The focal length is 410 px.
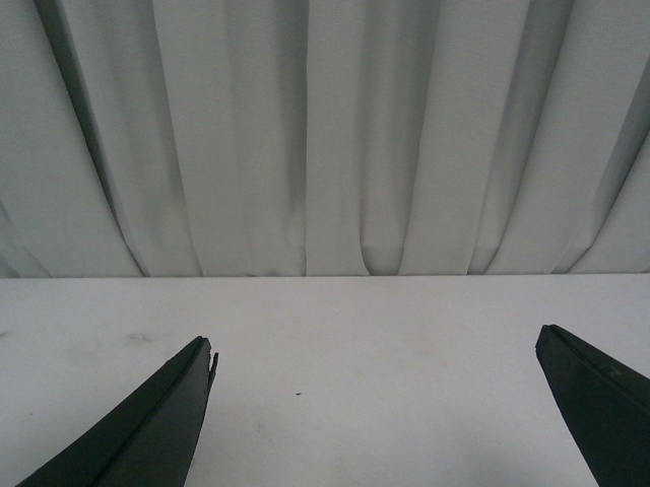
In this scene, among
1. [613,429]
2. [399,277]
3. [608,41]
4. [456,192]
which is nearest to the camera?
[613,429]

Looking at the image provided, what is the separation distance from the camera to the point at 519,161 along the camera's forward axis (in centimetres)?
46.5

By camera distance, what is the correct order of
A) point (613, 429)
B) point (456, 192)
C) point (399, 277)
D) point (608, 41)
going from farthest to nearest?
1. point (399, 277)
2. point (456, 192)
3. point (608, 41)
4. point (613, 429)

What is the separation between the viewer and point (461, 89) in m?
0.394

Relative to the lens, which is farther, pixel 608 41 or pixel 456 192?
pixel 456 192

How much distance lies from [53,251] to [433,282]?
517 mm

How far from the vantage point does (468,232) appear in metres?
0.507

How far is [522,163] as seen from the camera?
0.467 metres

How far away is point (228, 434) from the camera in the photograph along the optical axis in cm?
36.7

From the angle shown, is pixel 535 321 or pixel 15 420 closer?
pixel 15 420

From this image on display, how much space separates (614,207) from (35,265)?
2.518 ft

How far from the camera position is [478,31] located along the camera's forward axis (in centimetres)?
36.4

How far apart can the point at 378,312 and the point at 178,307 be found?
0.258m

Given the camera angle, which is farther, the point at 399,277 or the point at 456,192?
the point at 399,277

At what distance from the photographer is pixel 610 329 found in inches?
19.23

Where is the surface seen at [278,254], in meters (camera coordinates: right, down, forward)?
(-0.062, 0.008, 0.544)

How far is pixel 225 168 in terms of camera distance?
1.486ft

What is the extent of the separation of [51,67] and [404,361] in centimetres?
47.5

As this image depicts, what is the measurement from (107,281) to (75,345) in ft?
0.404

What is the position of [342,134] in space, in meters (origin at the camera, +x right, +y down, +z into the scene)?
(0.018, -0.121, 0.430)

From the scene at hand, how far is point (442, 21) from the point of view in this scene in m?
0.364

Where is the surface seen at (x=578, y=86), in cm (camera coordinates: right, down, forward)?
(25.0, -16.0, 39.5)
